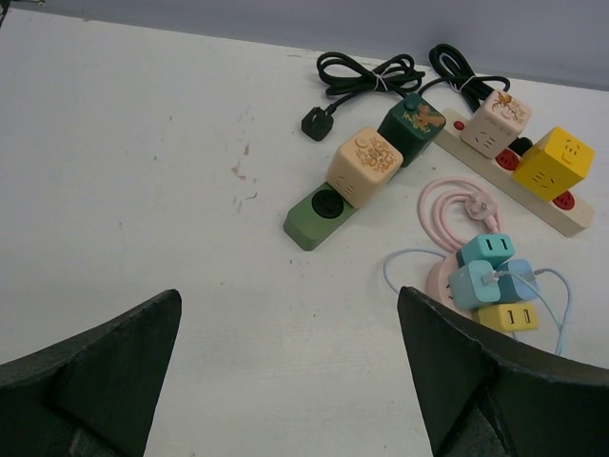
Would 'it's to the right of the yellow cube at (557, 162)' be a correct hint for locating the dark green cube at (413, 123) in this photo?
no
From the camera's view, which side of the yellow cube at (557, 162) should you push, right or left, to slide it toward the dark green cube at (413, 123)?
right
